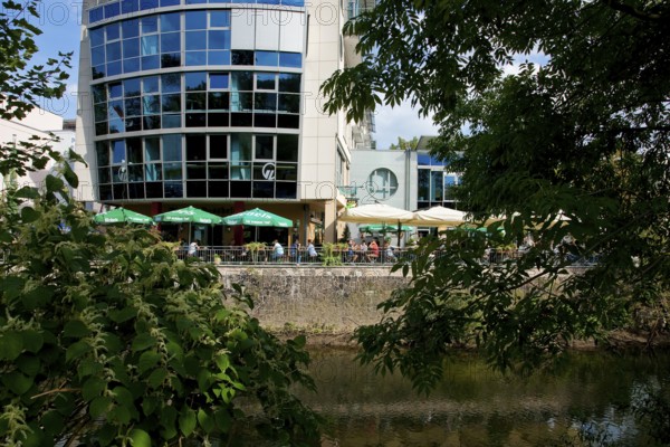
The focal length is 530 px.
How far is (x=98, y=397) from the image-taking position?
5.38 ft

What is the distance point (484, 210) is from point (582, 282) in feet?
2.47

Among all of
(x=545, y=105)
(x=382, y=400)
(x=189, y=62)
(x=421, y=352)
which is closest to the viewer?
(x=421, y=352)

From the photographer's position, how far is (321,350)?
1789 centimetres

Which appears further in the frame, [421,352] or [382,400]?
[382,400]

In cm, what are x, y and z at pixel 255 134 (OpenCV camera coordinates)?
(-365, -406, 2414)

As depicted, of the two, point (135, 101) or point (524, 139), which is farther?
point (135, 101)

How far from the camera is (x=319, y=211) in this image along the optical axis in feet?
104

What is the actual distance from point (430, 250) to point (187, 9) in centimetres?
2445

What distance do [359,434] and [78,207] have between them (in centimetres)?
935

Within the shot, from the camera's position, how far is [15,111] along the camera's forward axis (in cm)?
547

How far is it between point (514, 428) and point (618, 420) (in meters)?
1.91

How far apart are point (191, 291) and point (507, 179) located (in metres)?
1.79

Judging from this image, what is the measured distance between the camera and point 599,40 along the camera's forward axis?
142 inches

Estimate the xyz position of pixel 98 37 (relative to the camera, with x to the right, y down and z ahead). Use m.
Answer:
(-11.52, -9.07, 25.77)

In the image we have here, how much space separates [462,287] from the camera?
283 centimetres

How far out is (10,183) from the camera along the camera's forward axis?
9.53ft

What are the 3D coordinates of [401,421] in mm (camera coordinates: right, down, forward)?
(1394, 4158, 11086)

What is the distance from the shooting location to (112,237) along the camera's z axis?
2275 millimetres

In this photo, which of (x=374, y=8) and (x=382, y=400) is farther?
(x=382, y=400)

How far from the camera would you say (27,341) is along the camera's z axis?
5.32 feet

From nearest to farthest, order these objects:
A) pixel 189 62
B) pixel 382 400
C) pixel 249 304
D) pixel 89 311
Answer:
pixel 89 311, pixel 249 304, pixel 382 400, pixel 189 62

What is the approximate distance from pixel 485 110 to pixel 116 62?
22.0 meters
